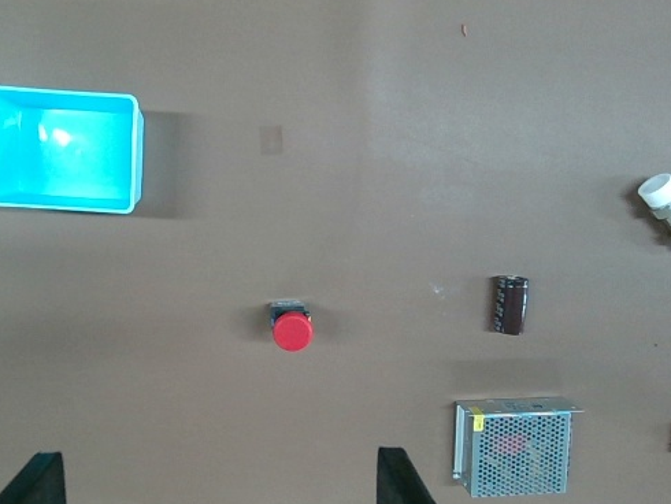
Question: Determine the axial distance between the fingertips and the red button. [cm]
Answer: 35.7 cm

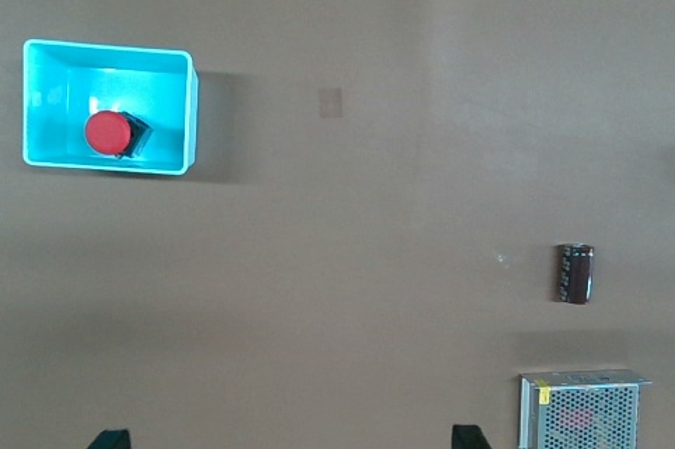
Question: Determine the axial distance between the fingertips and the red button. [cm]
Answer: 32.1 cm

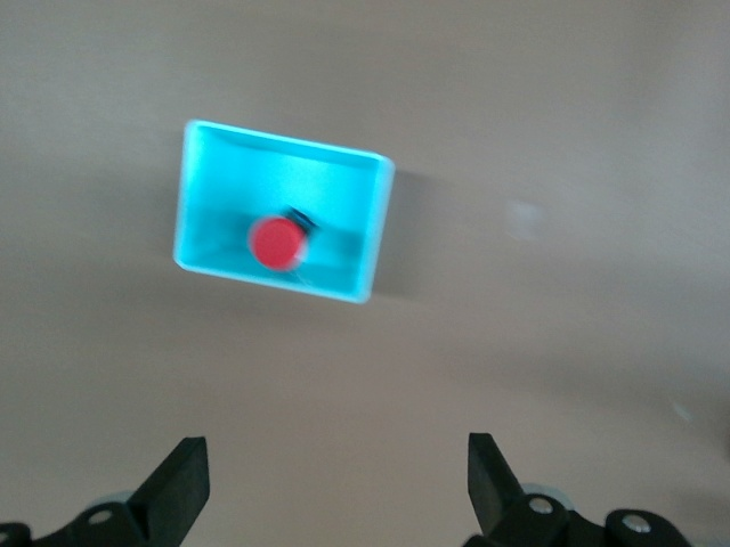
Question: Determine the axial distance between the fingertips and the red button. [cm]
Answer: 16.3 cm

